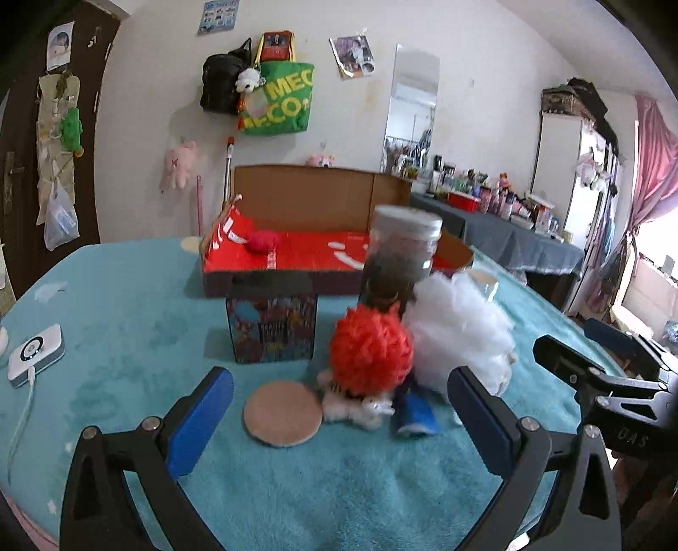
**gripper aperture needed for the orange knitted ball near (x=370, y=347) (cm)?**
Approx. 5.3 cm.

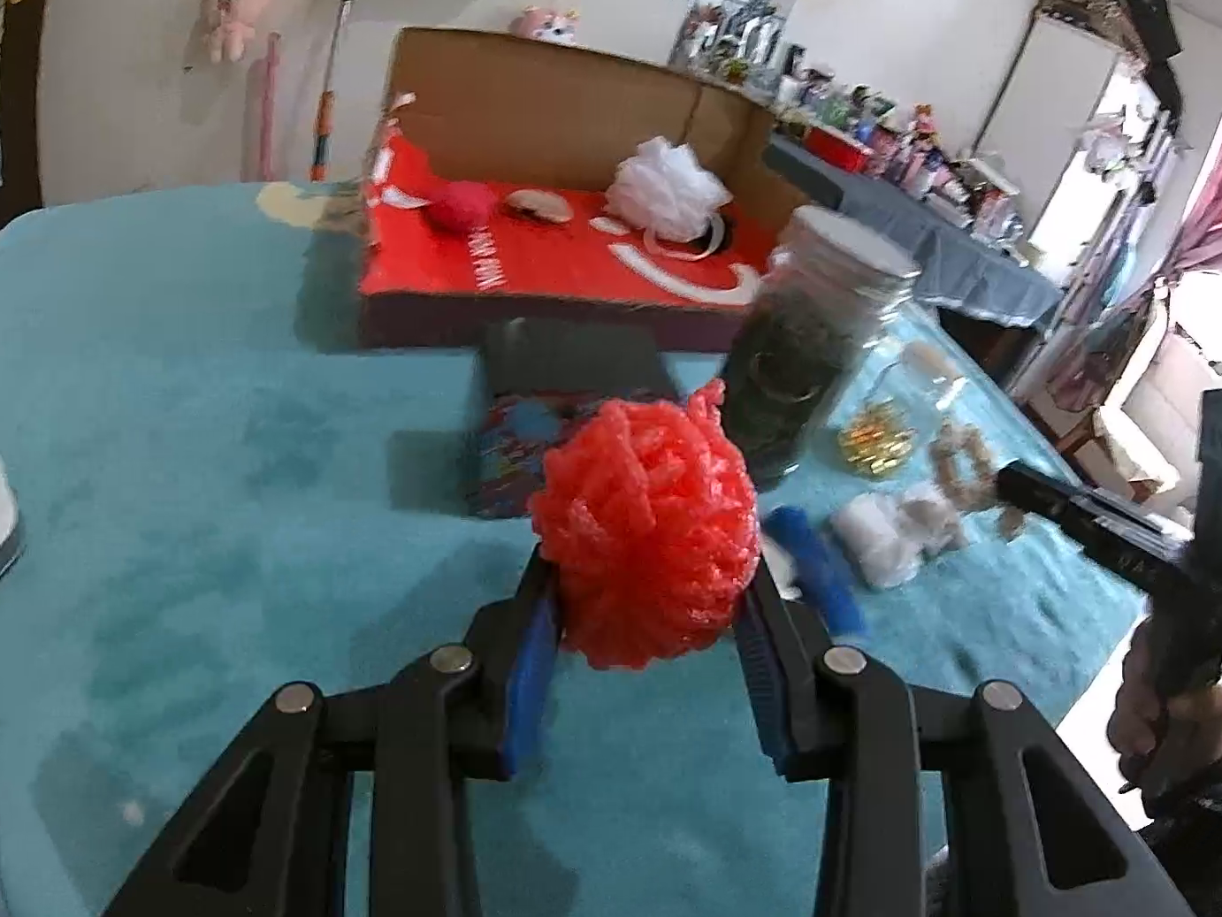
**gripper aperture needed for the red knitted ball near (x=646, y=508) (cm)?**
Approx. 4.3 cm.

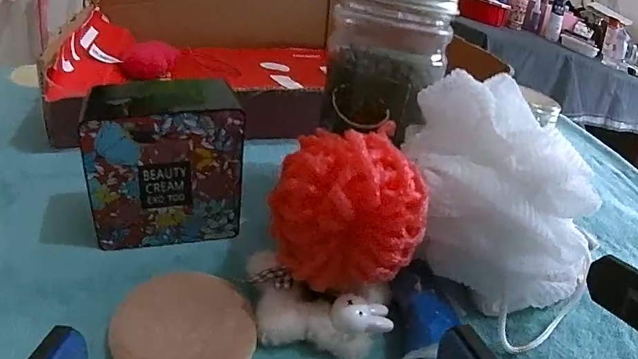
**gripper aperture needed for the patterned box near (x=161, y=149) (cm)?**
Approx. 6.7 cm.

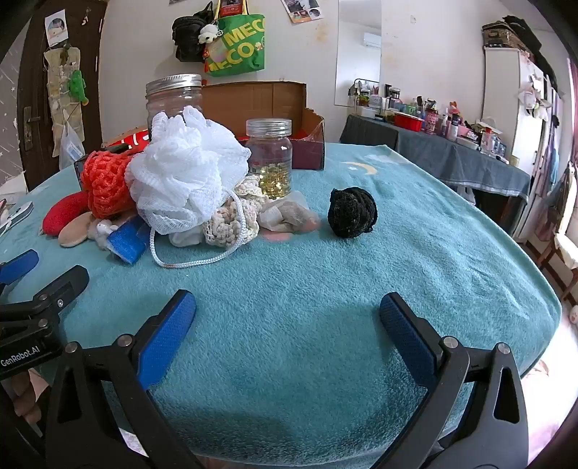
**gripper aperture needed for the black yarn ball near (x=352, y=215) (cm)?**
Approx. 3.6 cm.

